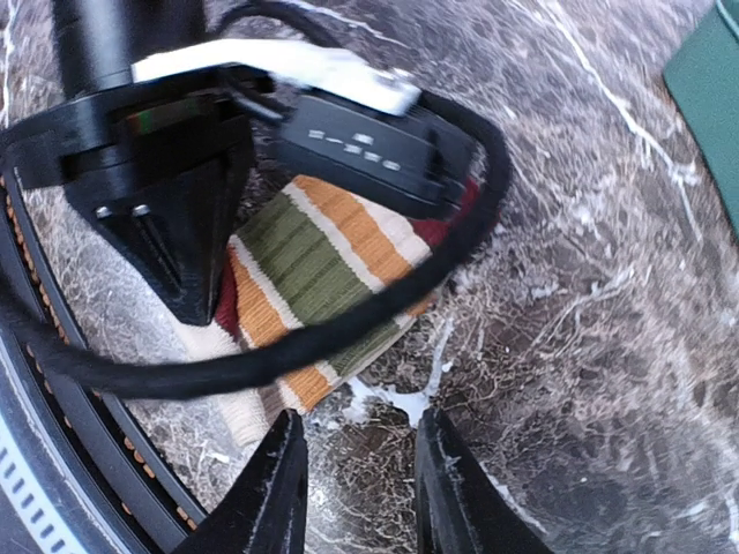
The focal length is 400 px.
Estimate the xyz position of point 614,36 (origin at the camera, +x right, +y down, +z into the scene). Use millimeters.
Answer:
(189, -178, 211)

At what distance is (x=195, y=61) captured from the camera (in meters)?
0.088

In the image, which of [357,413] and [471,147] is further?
[357,413]

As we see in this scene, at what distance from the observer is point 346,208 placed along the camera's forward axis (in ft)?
0.568

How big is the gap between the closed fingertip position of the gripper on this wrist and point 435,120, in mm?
70

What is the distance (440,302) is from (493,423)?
2.45 inches

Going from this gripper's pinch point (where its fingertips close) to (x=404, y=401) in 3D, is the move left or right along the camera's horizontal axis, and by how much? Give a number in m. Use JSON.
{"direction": "right", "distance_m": 0.020}

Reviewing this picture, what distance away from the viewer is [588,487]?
0.530 ft

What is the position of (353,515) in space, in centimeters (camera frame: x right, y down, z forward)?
(-0.2, 11.0, 16.1)

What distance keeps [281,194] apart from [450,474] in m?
0.150

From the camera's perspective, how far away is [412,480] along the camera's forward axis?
16.4 cm

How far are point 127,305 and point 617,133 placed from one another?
0.295 metres

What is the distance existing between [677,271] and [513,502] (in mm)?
160

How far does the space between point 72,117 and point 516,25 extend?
0.254 m

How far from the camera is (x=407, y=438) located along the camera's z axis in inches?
6.62

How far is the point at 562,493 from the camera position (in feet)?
0.530

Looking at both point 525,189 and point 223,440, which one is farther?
point 525,189

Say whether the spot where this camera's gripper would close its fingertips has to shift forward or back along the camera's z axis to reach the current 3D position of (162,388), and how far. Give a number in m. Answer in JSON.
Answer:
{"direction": "back", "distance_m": 0.018}

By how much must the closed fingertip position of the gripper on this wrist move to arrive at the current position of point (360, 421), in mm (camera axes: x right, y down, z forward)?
(0, 34, 89)

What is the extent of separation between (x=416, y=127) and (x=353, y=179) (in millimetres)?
21

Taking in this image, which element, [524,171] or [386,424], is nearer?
[386,424]

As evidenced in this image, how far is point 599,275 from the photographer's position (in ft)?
0.592

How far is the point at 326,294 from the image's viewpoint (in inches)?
6.62

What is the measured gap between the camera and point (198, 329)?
0.566 ft

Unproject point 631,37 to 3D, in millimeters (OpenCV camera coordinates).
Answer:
(207, -182, 212)
